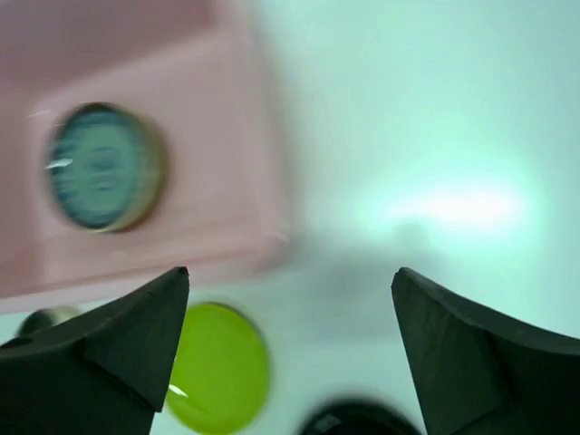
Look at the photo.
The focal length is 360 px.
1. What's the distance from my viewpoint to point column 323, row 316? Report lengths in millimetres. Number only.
378
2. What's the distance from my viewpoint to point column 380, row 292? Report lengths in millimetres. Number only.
361
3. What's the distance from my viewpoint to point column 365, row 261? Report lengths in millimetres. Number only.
367
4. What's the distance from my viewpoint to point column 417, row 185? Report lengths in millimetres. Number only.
355
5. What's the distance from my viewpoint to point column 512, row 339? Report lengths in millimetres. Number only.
73
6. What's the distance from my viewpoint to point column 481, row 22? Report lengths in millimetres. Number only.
339
